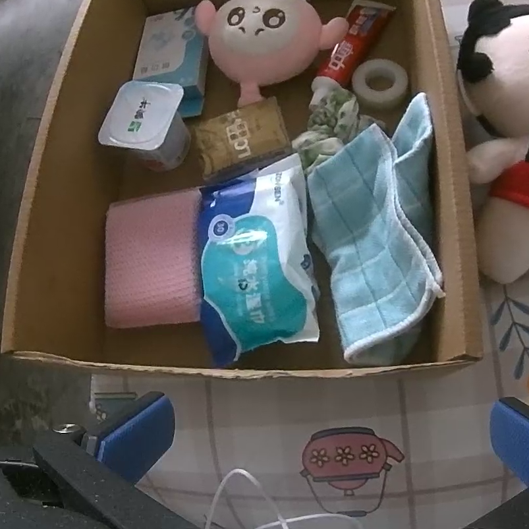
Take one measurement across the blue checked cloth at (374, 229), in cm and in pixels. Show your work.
Actual size ≈ 16.3 cm
Opposite edges: (368, 127), (384, 364)
Size in the image = √((384 - 368)² + (364 - 127)²) = 238 px
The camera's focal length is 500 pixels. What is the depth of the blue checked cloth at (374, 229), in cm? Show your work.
Distance from the camera = focal length · actual size / size in the image = 500 · 16.3 / 238 = 34.2 cm
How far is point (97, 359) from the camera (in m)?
0.345
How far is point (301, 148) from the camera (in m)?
0.355
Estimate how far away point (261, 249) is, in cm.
31.4
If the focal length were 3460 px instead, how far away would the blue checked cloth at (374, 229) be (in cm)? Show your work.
Distance from the camera = focal length · actual size / size in the image = 3460 · 16.3 / 238 = 237.0 cm
